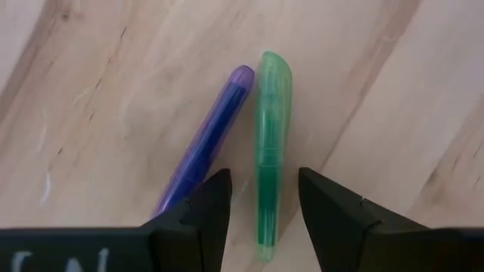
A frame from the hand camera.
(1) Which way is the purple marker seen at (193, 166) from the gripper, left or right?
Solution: Left.
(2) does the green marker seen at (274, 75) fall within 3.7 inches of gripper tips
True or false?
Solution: True.
